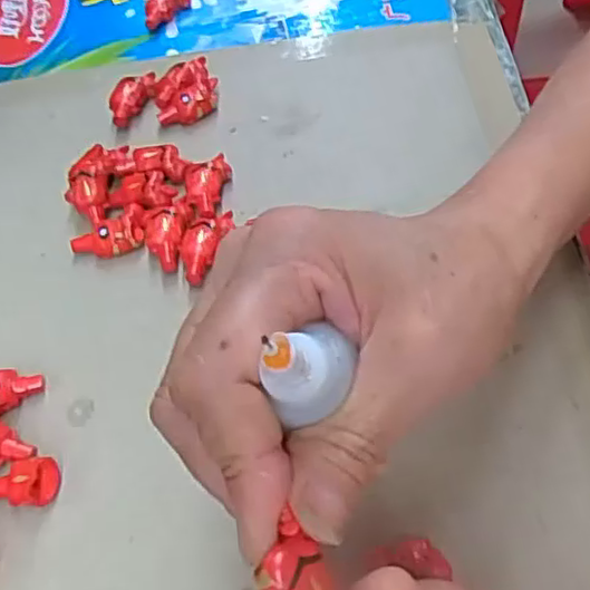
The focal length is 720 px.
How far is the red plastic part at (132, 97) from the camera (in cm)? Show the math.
Opposite edges: (154, 72), (114, 126)
Real span: about 3.5 cm
Span in the image = sqrt((154 - 114)^2 + (126 - 72)^2) = 67 px
Distance = focal length * real span / span in the image = 720 * 3.5 / 67 = 37.6 cm
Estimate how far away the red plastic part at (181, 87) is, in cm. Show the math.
Opposite edges: (185, 61), (185, 126)
Real span: about 3.4 cm
Span in the image = 126 - 61 = 65 px
Distance = focal length * real span / span in the image = 720 * 3.4 / 65 = 37.7 cm
